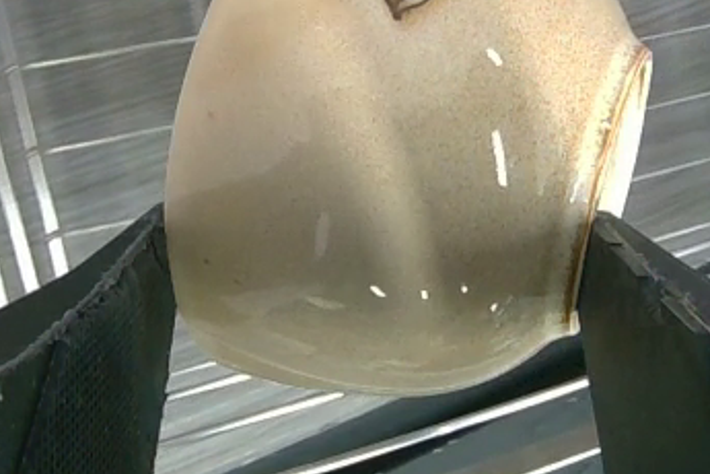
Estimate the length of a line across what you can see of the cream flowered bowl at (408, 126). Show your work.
Actual size ≈ 7.6 cm
Edges: (185, 78), (625, 194)
Size in the image = sqrt((625 - 185)^2 + (194 - 78)^2) = 455 px
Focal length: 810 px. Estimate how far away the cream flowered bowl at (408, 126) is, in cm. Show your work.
Distance = focal length * actual size / size in the image = 810 * 7.6 / 455 = 13.5 cm
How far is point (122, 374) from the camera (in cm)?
11.0
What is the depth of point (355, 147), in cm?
12.2
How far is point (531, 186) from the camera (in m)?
0.13
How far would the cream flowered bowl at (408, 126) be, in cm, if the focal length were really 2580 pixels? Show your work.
Distance = focal length * actual size / size in the image = 2580 * 7.6 / 455 = 43.1 cm
